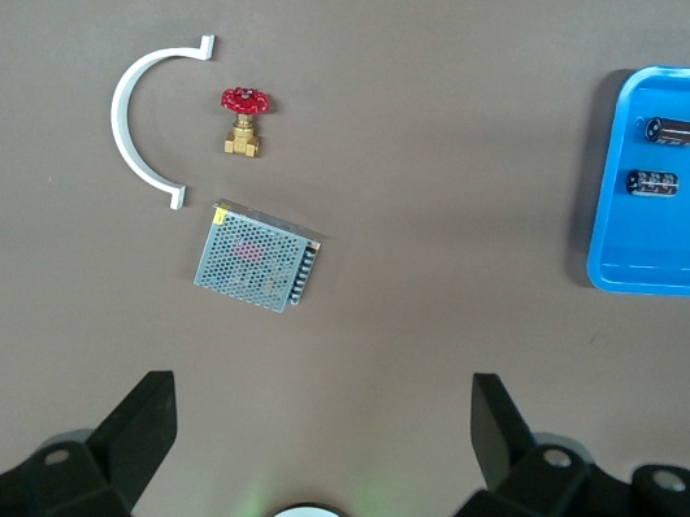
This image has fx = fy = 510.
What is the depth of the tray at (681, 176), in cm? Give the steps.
Physical size ≈ 26.3 cm
Edge pixels: (676, 293), (686, 69)
Size in pixels = √((686 - 676)² + (293 - 69)²) = 224 px
Depth = focal length × physical size / size in pixels = 510 × 26.3 / 224 = 59.9 cm
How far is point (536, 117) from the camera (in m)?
0.58
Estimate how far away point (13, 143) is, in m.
0.58
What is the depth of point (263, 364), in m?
0.66
